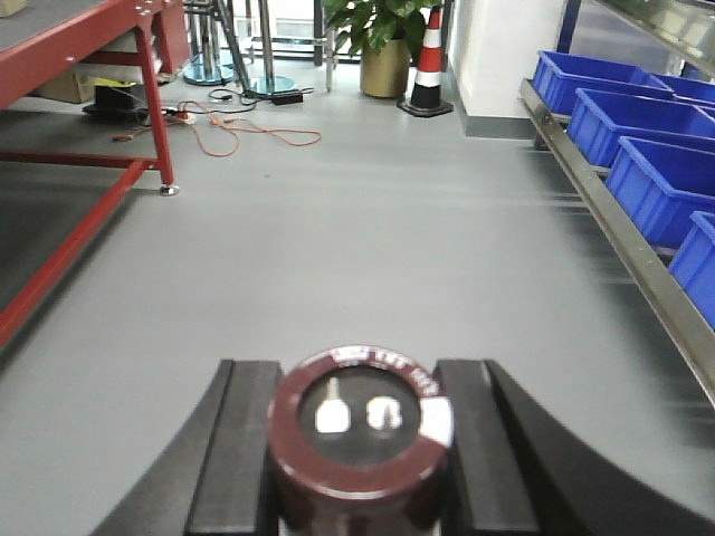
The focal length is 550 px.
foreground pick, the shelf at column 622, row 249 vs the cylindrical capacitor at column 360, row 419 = The cylindrical capacitor.
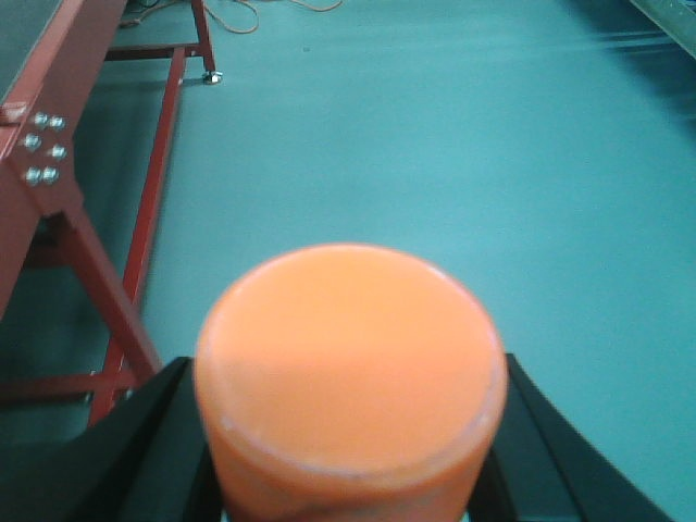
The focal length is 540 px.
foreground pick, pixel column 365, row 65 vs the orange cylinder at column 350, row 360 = The orange cylinder at column 350, row 360.
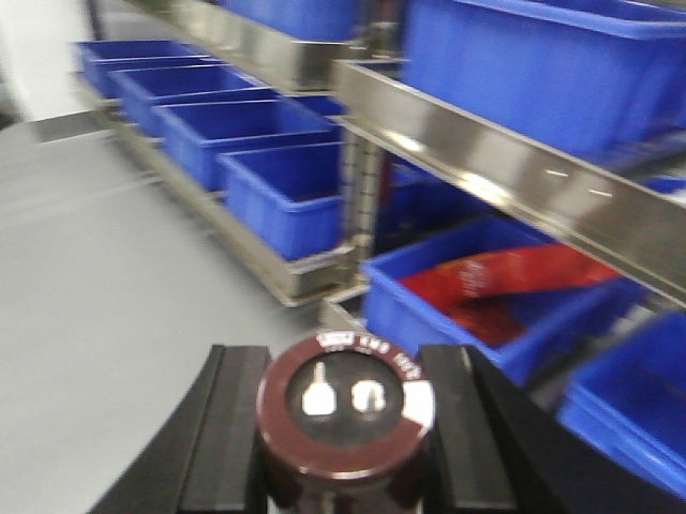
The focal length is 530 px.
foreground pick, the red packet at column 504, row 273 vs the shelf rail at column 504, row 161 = The shelf rail.
